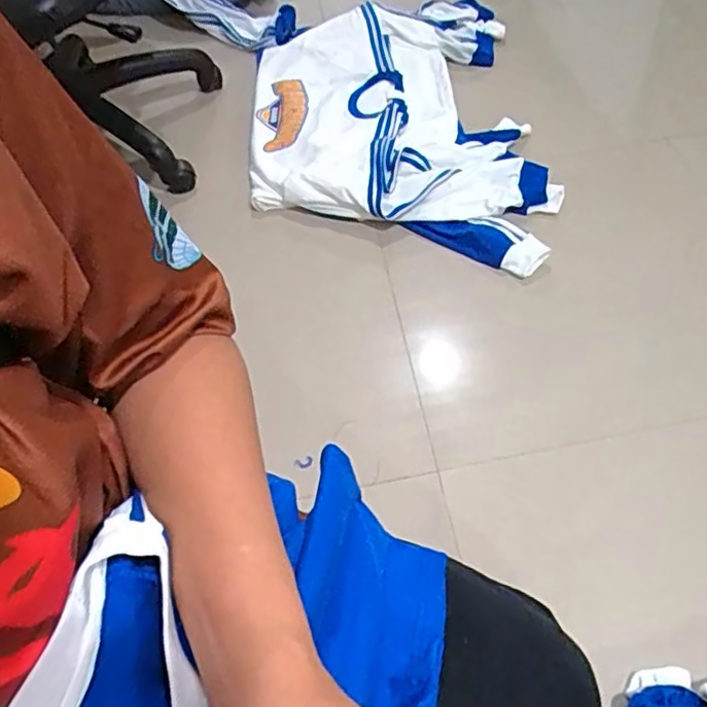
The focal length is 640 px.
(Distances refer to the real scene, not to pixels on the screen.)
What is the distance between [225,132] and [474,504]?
979 millimetres

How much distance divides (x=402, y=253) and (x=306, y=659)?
0.92 metres

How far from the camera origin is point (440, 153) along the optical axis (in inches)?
44.39

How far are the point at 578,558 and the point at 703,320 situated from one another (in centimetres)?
55.0

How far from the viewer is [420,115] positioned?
1.31 meters

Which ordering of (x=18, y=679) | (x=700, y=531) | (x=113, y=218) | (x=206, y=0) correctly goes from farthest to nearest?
(x=206, y=0), (x=700, y=531), (x=113, y=218), (x=18, y=679)

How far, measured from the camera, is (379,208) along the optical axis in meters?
1.11

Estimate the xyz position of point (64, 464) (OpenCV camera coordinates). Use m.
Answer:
(-0.110, 0.042, 0.252)

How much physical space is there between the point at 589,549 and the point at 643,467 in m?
0.13

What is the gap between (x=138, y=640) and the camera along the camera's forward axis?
0.32 meters

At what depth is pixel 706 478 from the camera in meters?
0.81

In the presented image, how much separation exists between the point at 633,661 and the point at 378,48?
50.59 inches

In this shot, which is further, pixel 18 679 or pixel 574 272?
pixel 574 272

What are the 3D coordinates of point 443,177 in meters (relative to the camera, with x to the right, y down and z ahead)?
(0.159, -0.312, 1.107)

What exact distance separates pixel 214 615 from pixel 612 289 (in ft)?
3.36

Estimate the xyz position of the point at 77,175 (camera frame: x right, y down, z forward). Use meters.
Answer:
(-0.130, -0.085, 0.306)

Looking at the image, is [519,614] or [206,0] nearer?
[519,614]

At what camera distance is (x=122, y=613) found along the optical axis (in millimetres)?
320

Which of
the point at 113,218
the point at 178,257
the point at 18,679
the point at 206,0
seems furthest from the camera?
the point at 206,0

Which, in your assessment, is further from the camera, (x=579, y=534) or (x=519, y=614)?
(x=579, y=534)

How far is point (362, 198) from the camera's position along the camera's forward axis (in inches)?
43.69

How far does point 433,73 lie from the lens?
4.448 feet

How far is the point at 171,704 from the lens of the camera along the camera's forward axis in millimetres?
312
